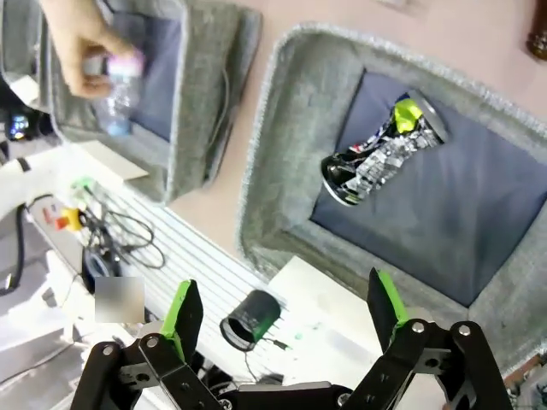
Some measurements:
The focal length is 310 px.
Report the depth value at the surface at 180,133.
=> Approximately 25.7 centimetres
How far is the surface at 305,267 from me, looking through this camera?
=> Approximately 29.4 centimetres
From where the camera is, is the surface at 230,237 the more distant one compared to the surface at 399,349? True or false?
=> True
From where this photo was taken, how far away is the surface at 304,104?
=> Approximately 24.6 centimetres
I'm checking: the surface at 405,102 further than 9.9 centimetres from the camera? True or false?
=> True
